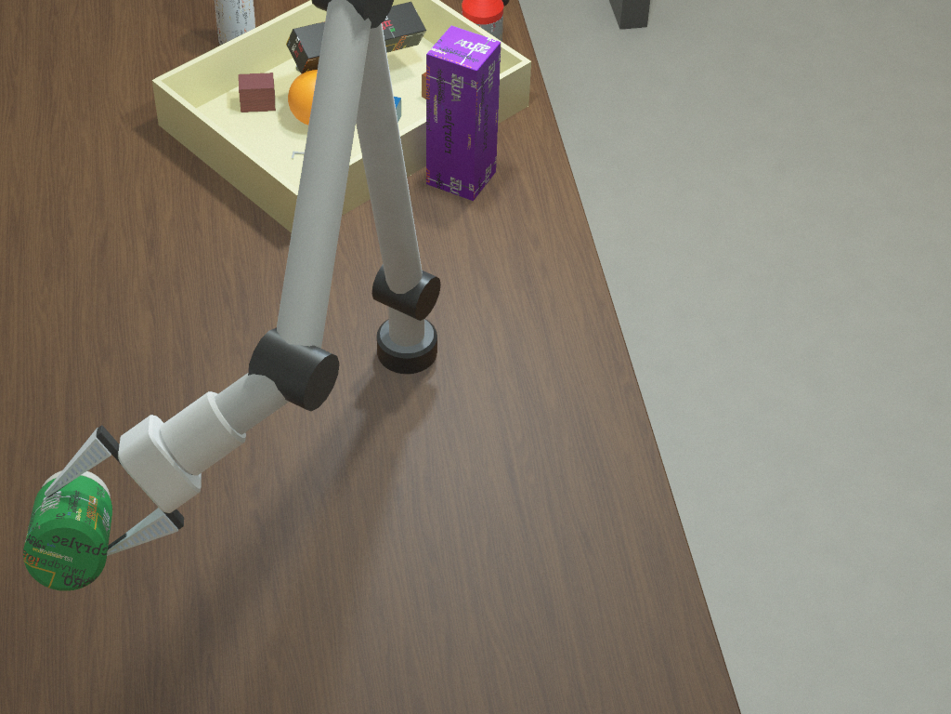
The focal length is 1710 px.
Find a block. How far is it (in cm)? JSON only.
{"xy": [256, 92], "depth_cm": 228.2}
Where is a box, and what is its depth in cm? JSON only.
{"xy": [462, 112], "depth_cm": 210.1}
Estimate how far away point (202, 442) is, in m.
1.46
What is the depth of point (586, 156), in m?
3.51
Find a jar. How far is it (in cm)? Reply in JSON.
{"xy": [69, 534], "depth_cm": 144.5}
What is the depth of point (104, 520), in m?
1.49
